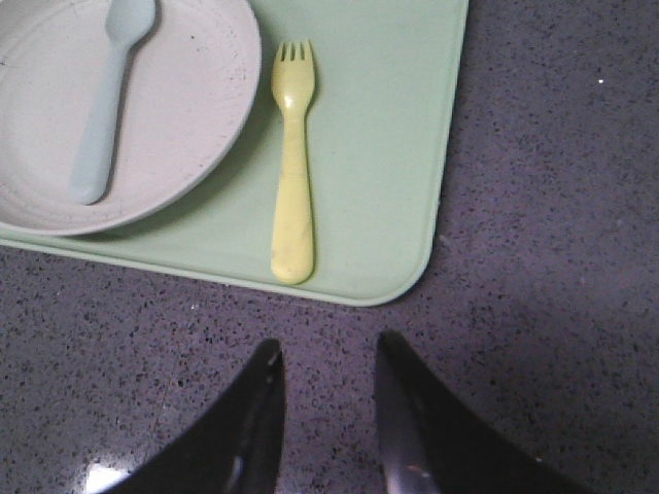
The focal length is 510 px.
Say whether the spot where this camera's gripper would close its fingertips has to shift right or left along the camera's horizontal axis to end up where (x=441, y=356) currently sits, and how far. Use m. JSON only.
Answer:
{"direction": "right", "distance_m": 0.052}

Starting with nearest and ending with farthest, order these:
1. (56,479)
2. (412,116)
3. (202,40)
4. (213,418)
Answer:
(213,418)
(56,479)
(412,116)
(202,40)

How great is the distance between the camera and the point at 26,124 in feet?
1.042

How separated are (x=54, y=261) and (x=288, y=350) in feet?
0.476

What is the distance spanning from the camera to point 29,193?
29.3 centimetres

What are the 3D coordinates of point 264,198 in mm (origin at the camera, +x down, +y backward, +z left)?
(-21, -286, 35)

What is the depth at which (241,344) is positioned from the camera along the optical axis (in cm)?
25.8

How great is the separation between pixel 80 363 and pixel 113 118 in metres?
0.141

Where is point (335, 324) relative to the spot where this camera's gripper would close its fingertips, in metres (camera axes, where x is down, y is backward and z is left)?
(0.014, -0.140, -0.001)

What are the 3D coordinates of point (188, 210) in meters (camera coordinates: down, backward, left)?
(-0.014, -0.288, 0.078)

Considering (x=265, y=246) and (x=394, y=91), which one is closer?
(x=265, y=246)

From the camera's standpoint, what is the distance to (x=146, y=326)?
0.874 ft

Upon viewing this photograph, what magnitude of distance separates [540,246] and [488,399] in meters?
0.082

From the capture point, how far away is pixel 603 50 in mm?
298

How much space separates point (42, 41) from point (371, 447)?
0.324 metres

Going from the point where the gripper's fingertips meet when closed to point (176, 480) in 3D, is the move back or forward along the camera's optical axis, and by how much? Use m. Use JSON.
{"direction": "back", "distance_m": 0.053}

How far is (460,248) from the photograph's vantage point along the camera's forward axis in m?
0.264

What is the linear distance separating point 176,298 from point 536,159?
209 millimetres

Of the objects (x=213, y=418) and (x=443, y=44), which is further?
(x=443, y=44)

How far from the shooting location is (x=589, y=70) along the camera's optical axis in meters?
0.294

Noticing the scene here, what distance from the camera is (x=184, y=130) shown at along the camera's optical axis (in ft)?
0.989

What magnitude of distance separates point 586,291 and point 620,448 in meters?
0.070

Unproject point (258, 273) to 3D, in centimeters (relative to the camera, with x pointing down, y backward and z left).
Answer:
(2.0, -26.5, 3.5)

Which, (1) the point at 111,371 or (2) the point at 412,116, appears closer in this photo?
(1) the point at 111,371

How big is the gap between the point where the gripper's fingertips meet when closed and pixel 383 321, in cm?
14.0

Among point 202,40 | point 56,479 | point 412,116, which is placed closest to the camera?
point 56,479

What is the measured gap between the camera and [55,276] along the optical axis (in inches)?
11.16
